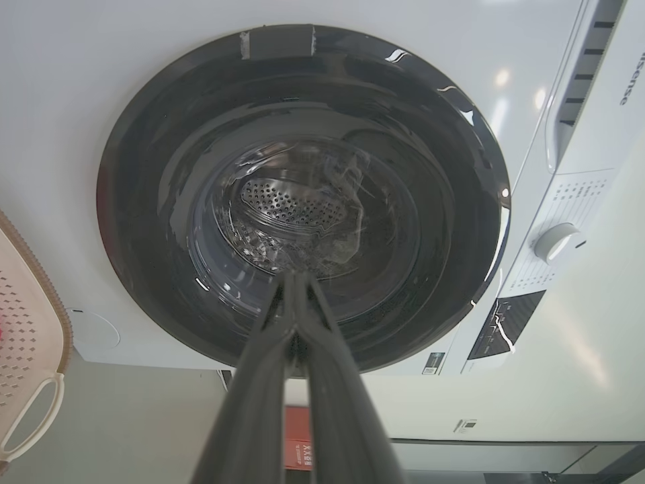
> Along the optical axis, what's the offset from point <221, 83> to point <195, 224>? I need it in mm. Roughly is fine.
143
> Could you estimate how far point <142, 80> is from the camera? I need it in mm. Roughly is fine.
312
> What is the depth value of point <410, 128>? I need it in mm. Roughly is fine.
324
